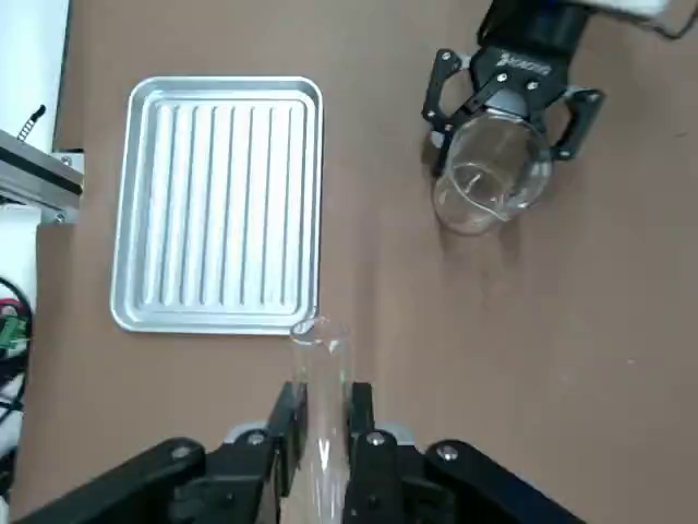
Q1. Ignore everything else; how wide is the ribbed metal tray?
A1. about 20.2 cm

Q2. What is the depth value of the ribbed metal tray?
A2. about 41.8 cm

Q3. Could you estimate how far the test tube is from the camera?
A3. about 13.6 cm

